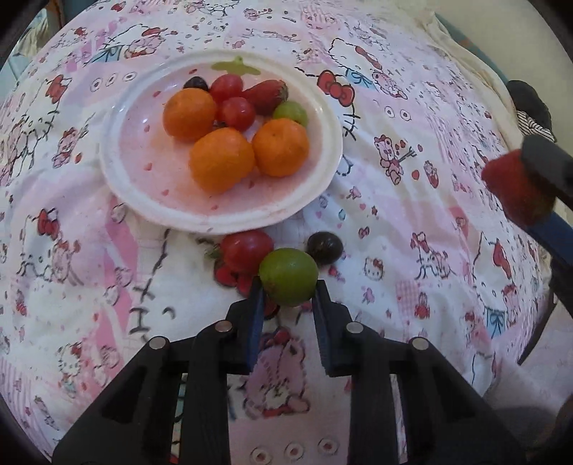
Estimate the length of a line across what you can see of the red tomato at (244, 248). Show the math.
Real span ~ 2.8 cm
Edges: (230, 269), (257, 230)
Span in the image = sqrt((257 - 230)**2 + (269 - 230)**2) = 47 px
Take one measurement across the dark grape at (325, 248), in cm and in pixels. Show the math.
Real span ~ 2.5 cm
Edges: (313, 234), (336, 261)
Span in the image = sqrt((336 - 313)**2 + (261 - 234)**2) = 35 px
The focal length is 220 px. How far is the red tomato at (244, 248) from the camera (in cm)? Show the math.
Depth = focal length * real span / span in the image = 220 * 2.8 / 47 = 13.1 cm
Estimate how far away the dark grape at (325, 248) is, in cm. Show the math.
Depth = focal length * real span / span in the image = 220 * 2.5 / 35 = 15.7 cm
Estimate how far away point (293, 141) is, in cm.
14.3
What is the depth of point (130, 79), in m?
0.136
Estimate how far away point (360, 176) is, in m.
0.181
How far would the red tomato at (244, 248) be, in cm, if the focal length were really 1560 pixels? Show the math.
Depth = focal length * real span / span in the image = 1560 * 2.8 / 47 = 92.9 cm
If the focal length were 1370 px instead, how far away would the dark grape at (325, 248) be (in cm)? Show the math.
Depth = focal length * real span / span in the image = 1370 * 2.5 / 35 = 97.9 cm
